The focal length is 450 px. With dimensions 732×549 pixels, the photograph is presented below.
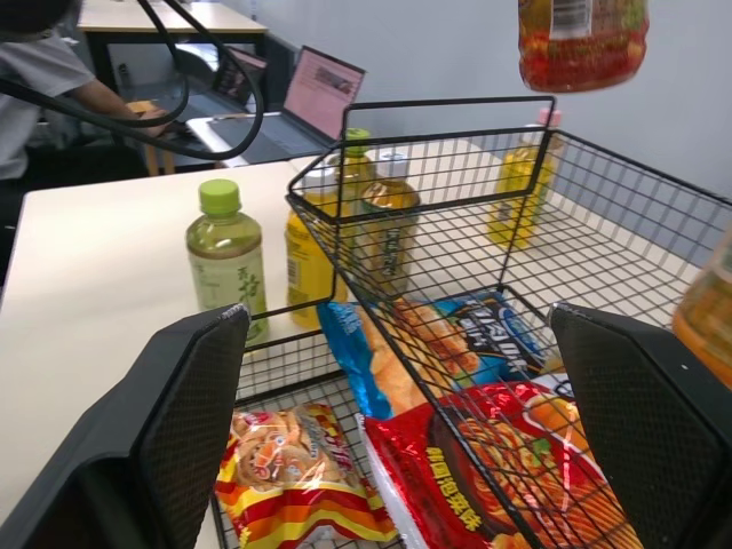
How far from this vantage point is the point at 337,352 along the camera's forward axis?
0.332 metres

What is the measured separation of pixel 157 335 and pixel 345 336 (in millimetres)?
258

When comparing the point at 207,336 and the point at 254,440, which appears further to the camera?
the point at 254,440

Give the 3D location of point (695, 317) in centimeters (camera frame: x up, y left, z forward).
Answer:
(-1.9, -15.1, 20.4)

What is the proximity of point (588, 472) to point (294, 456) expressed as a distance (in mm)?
163

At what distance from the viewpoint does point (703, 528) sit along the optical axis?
0.062 m

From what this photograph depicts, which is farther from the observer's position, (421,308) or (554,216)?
(554,216)

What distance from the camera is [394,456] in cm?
25.1

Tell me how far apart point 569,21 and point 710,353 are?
0.171 m

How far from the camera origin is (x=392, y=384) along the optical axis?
29.5 centimetres

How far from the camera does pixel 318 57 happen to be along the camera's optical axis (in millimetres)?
1236

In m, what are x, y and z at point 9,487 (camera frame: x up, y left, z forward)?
(-0.142, 0.241, 0.296)

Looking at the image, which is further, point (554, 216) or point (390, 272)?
point (554, 216)

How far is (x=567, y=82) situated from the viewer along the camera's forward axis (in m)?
0.236

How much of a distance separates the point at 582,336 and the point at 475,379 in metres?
0.217

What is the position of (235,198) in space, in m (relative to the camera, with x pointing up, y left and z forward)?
(0.059, 0.101, 0.338)

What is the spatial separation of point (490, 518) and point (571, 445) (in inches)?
2.41

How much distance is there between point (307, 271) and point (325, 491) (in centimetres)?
19.4

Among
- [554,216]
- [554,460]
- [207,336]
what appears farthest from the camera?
[554,216]

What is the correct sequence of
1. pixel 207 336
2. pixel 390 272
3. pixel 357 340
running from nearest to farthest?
1. pixel 207 336
2. pixel 357 340
3. pixel 390 272

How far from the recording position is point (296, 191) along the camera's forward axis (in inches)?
11.72

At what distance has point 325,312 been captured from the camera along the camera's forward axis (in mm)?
348

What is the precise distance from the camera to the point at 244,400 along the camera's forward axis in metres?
0.360
